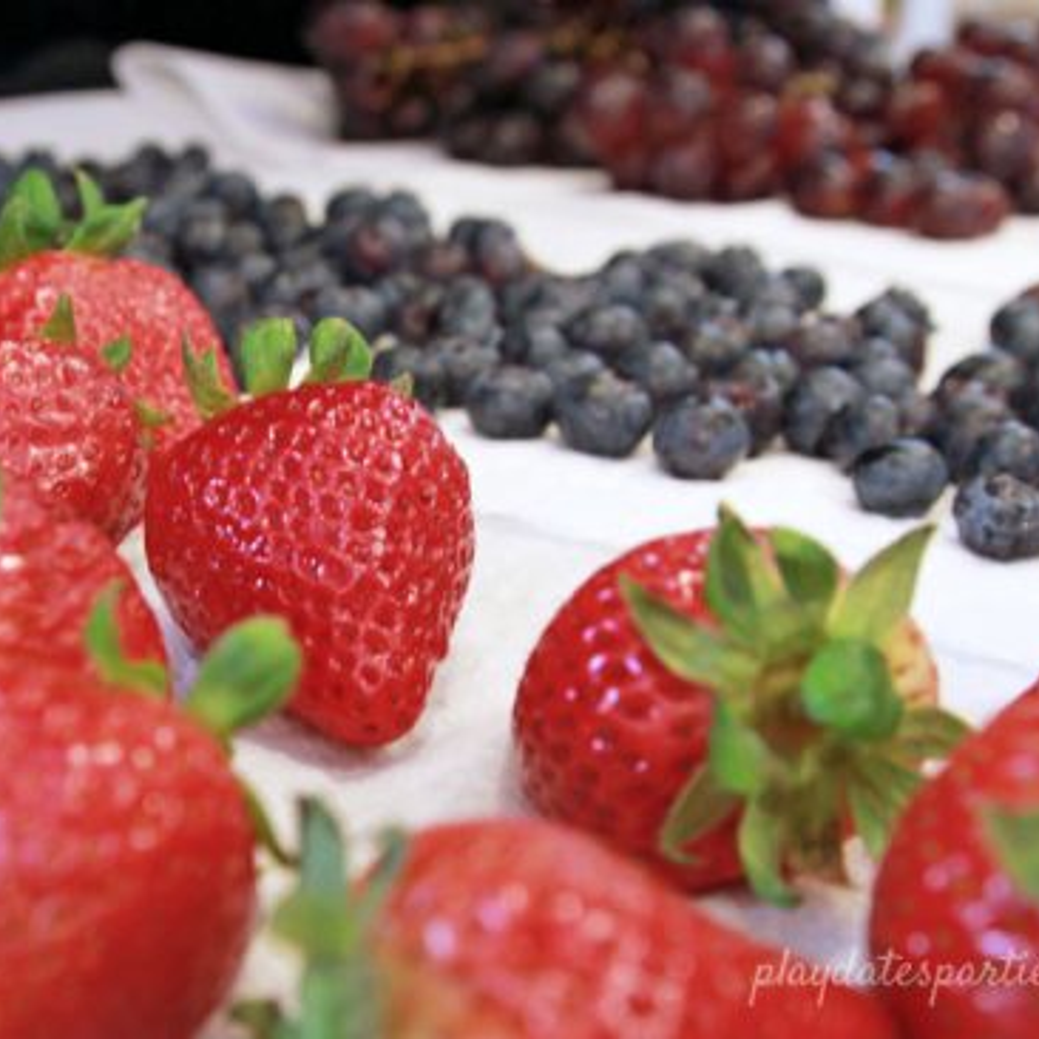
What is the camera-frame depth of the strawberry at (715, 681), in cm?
23.2
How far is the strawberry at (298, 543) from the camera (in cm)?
27.7
